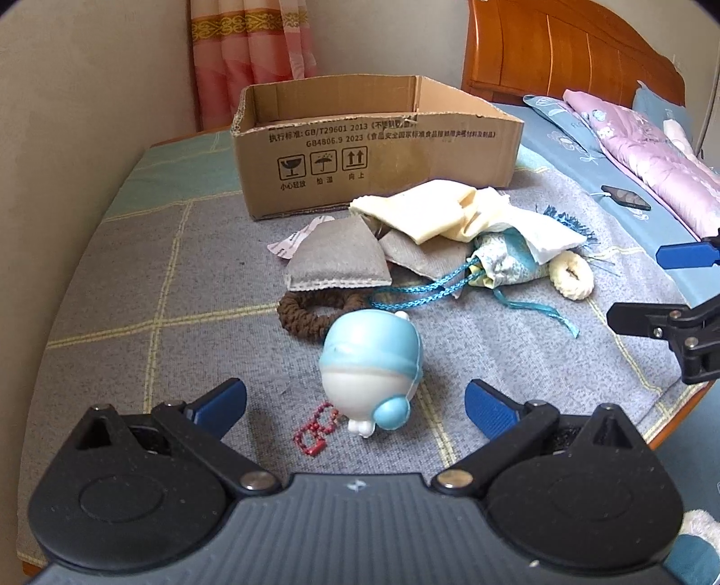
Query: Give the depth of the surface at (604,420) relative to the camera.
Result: 7.3 centimetres
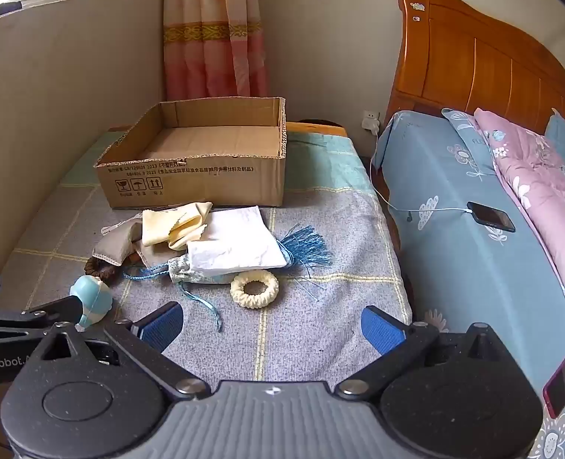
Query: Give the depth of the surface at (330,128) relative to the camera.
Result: 56.9 centimetres
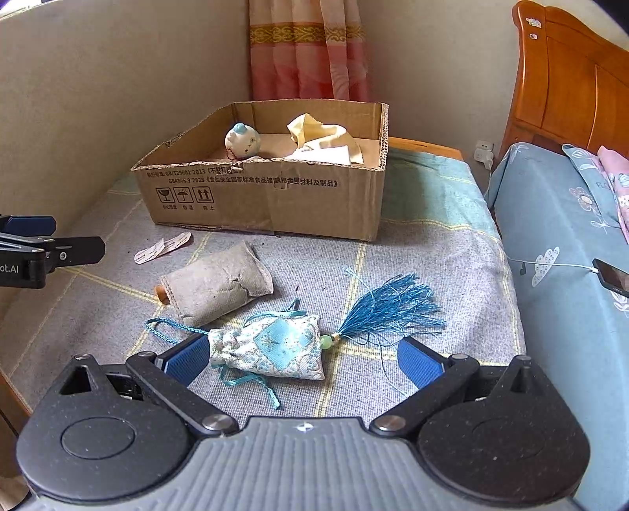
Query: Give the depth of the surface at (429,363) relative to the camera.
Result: 10.1 centimetres
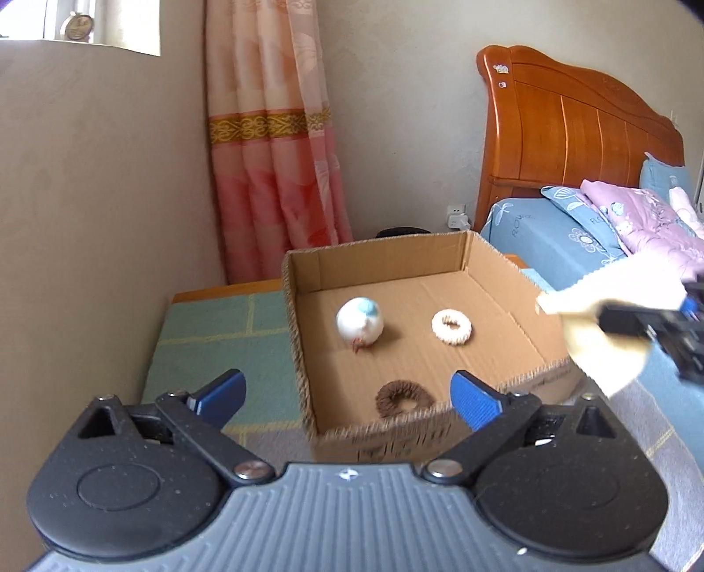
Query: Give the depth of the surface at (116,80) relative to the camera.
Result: 24.2 centimetres
